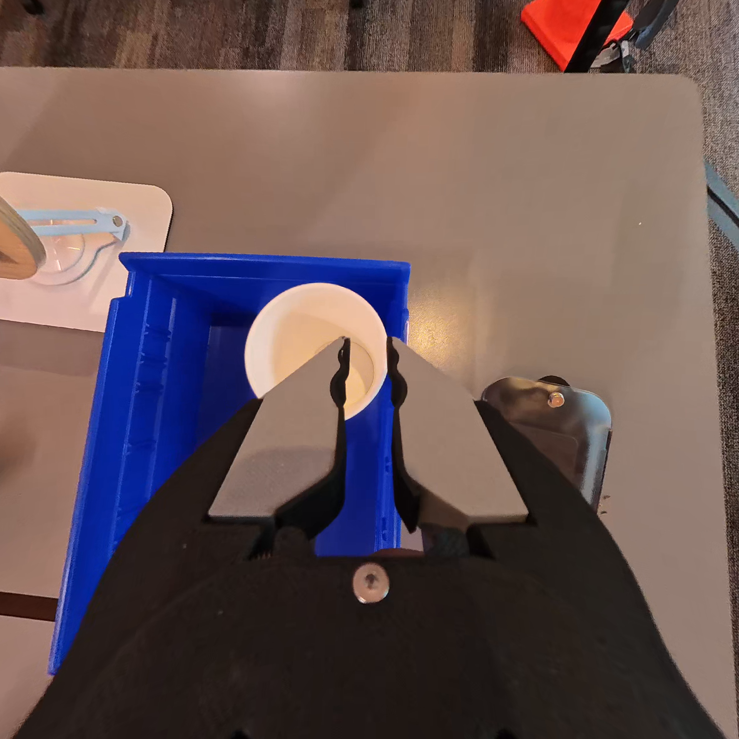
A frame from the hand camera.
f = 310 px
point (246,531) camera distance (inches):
2.4
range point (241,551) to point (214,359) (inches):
11.6
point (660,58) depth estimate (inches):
45.6
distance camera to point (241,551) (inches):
2.3
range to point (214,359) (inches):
12.4
